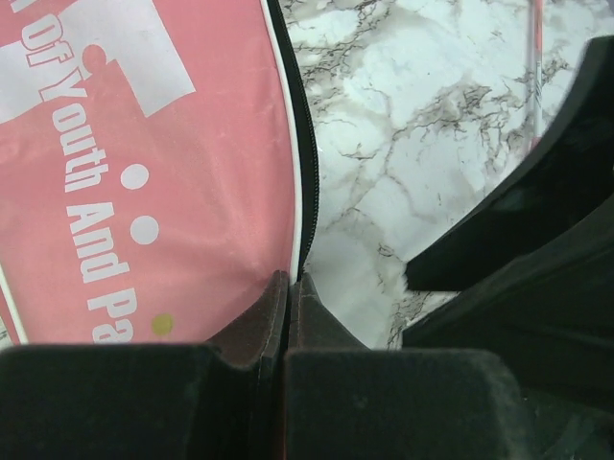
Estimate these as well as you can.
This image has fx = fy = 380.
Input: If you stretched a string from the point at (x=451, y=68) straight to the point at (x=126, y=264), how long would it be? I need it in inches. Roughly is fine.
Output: 12 inches
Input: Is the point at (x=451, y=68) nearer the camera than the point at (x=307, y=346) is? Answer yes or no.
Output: No
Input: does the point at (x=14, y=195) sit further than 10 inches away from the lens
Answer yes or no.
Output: No
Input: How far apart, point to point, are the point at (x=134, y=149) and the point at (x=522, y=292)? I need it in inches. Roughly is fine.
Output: 6 inches
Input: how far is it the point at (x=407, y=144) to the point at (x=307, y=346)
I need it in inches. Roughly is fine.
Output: 10 inches
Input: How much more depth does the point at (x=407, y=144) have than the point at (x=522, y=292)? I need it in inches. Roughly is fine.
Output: 7 inches
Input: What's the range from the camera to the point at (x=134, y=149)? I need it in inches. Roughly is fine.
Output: 6 inches
